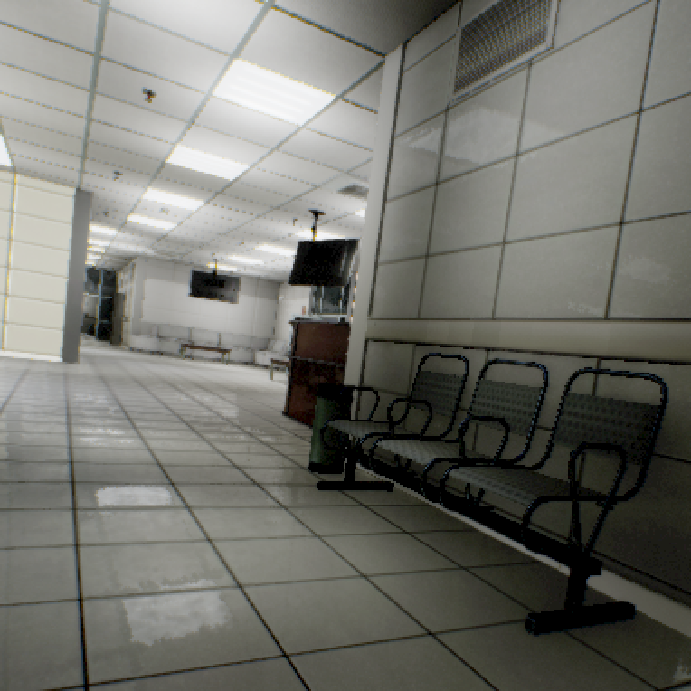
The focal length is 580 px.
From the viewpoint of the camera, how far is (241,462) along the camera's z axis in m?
4.24

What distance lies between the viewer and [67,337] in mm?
11933

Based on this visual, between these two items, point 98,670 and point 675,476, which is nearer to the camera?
point 98,670

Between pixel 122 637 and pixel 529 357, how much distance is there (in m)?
2.24

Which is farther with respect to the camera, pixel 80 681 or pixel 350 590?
pixel 350 590

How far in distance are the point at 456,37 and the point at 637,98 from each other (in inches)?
70.8

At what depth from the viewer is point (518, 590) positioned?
2.24 m

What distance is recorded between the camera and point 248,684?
1423 mm

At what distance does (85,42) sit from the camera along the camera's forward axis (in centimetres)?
577

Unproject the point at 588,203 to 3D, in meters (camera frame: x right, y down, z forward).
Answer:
(1.18, -0.67, 2.77)

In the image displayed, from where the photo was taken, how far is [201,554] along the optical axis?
2315 millimetres

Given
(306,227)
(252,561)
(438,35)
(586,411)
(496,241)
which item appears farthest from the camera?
(306,227)

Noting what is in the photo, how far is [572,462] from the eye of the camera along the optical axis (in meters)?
1.89

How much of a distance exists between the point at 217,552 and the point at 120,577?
0.43 meters

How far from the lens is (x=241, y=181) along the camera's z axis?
9.50m

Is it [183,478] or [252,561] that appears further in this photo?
[183,478]

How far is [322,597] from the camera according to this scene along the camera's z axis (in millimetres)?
1997

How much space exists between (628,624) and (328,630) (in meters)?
1.16

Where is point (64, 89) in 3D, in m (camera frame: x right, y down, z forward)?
(-2.97, -2.69, 6.99)

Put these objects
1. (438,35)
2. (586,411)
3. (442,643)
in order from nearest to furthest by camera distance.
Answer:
(442,643)
(586,411)
(438,35)

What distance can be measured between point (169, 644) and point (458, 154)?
3315 mm

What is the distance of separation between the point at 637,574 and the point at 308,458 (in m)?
2.92

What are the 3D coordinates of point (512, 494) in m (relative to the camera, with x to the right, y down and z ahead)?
(0.62, 0.55, 2.02)
